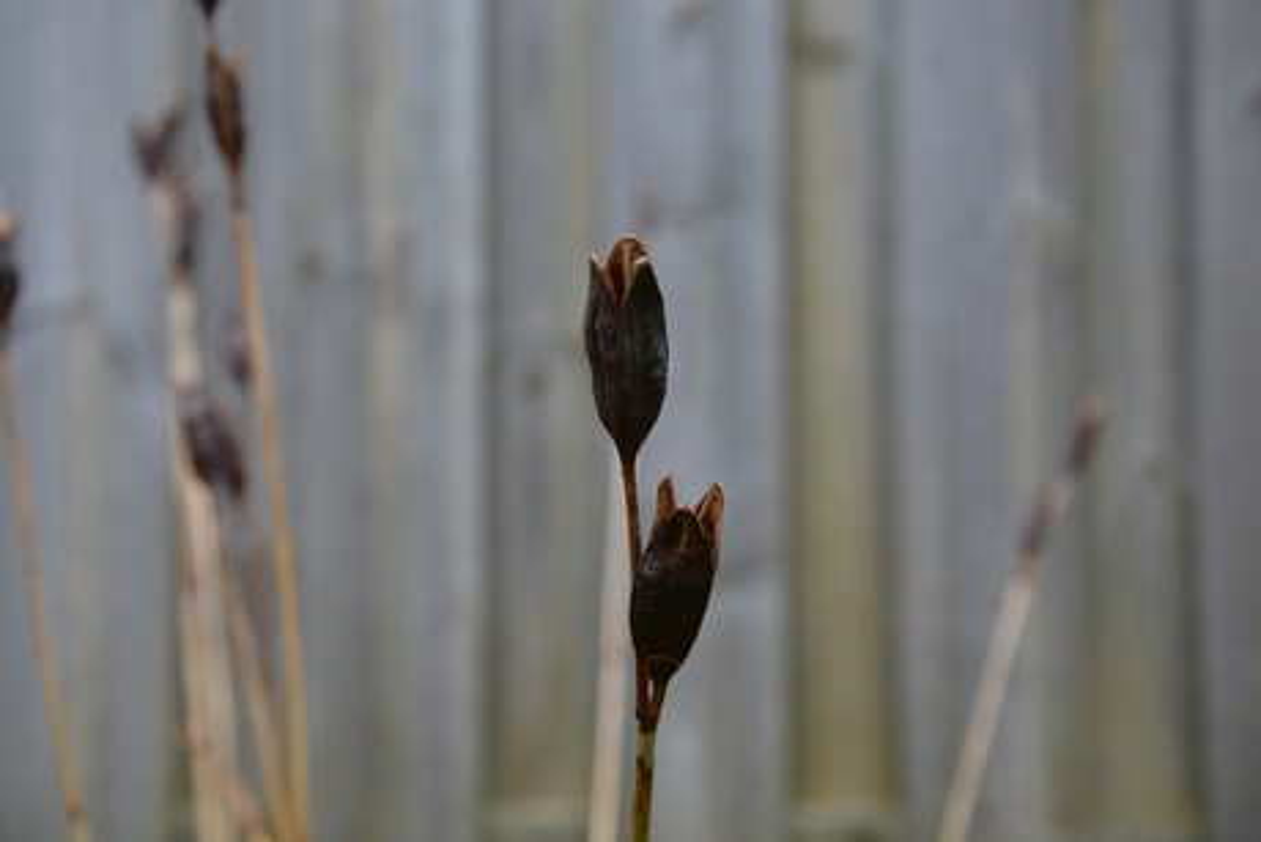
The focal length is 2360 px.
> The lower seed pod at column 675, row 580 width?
13 millimetres
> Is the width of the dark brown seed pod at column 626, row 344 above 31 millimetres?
no
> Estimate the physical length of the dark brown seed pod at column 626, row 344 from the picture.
40 millimetres
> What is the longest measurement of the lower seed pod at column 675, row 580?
36 millimetres
